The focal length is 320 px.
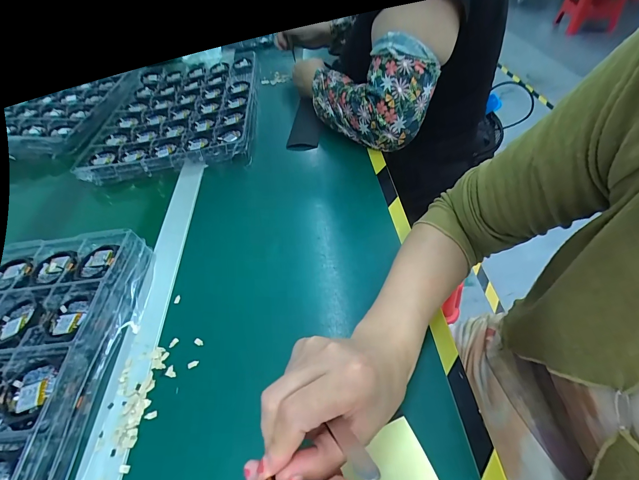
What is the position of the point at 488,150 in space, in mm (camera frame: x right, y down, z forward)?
(381, -200, 715)

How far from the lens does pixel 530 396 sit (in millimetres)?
325

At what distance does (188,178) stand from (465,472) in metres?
0.518

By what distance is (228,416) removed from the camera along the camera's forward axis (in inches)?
11.47

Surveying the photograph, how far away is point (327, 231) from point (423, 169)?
31.9cm

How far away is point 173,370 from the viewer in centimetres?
32.0

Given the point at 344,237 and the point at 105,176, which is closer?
the point at 344,237

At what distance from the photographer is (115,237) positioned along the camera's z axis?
38.7cm

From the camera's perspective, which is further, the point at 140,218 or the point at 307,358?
the point at 140,218

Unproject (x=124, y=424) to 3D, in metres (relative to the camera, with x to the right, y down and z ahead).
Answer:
(-0.176, 0.166, 0.287)

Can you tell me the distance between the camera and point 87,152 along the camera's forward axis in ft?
1.868

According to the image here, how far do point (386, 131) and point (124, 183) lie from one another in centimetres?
44.7

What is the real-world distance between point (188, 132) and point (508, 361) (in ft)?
2.000

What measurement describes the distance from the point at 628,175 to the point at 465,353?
12.85 inches

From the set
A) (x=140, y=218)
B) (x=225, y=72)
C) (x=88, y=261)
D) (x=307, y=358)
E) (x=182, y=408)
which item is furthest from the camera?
(x=225, y=72)

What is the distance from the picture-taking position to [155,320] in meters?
0.360

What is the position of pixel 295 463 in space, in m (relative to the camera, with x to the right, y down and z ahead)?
(-0.013, 0.120, 0.171)

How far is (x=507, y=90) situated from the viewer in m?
0.771

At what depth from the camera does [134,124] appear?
0.638 m

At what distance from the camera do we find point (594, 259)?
0.214 metres

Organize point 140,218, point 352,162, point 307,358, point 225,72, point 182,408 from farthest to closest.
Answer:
point 225,72
point 140,218
point 352,162
point 182,408
point 307,358

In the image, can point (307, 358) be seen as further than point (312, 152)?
No

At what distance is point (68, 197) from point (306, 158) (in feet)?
1.376
